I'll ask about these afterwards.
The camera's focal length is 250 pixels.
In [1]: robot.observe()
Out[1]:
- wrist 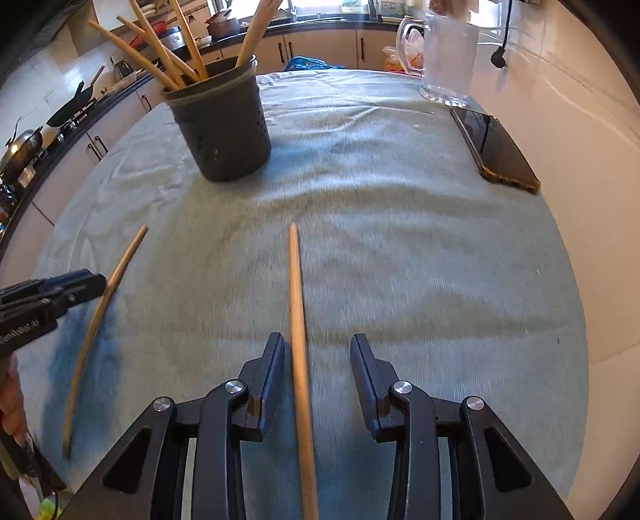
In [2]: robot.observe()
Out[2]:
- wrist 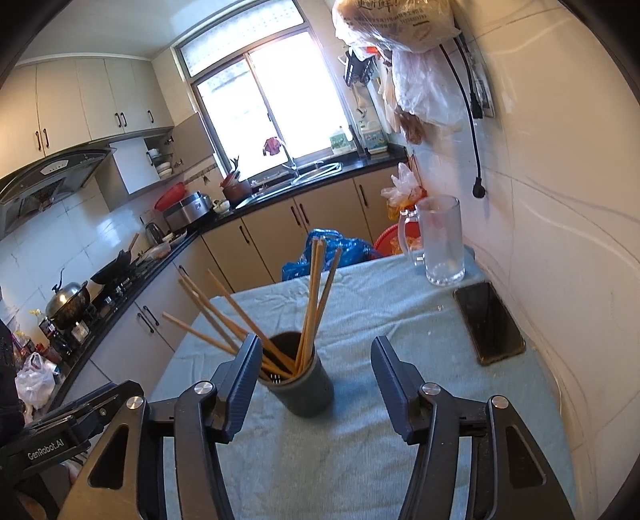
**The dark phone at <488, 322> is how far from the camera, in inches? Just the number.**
11.8

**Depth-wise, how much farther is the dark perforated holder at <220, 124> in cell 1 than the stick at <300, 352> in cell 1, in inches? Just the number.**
1.1

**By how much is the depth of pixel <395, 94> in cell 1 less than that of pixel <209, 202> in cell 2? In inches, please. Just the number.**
59.0

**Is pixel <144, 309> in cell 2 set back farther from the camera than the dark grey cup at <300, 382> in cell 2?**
yep

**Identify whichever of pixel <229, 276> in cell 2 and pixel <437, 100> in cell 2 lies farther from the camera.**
pixel <229, 276> in cell 2

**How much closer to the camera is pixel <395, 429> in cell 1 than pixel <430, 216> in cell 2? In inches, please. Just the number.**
11.6

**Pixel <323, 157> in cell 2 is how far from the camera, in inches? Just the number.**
70.6

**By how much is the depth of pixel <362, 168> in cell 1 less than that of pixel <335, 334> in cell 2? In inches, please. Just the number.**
8.9

